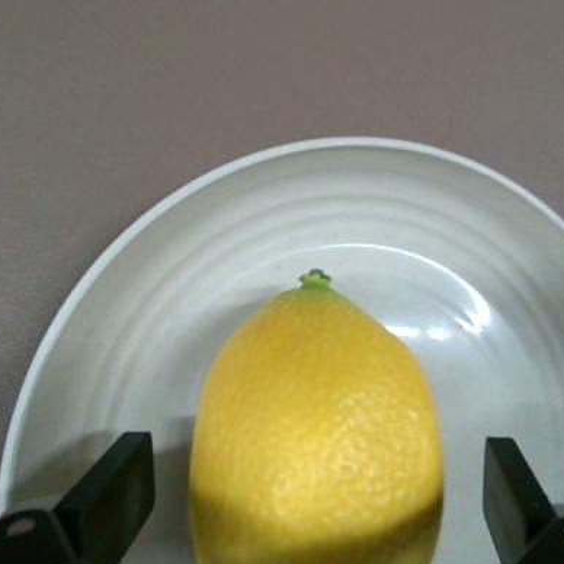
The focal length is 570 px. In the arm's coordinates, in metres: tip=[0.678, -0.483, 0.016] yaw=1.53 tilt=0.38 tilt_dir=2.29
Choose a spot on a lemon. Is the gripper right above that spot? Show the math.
Lemon: at (317, 448)
Where the gripper would land: (319, 463)
Error right in the picture ≈ -0.012 m
Error up in the picture ≈ 0.014 m
Picture right, in the arm's axes = (cos(yaw), sin(yaw)) = (cos(1.53), sin(1.53)) = (0.041, 0.999)
Picture up, in the arm's axes = (-sin(yaw), cos(yaw)) = (-0.999, 0.041)
Move = error right × picture right + error up × picture up = -0.012 × (0.041, 0.999) + 0.014 × (-0.999, 0.041) = (-0.014, -0.011) m
New position = tip + move = (0.678, -0.483) + (-0.014, -0.011) = (0.664, -0.494) m
Length of the move = √((-0.014)² + (-0.011)²) = 0.018 m
Lined up (within 0.02 m)? 0.018 < 0.02, so yes
